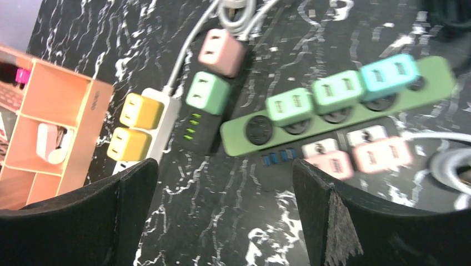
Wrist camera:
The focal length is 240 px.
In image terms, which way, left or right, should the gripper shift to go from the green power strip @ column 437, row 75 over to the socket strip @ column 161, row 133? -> Left
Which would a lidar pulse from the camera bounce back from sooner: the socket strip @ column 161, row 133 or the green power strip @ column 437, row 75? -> The green power strip
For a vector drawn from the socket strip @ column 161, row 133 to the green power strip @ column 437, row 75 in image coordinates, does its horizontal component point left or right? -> Right
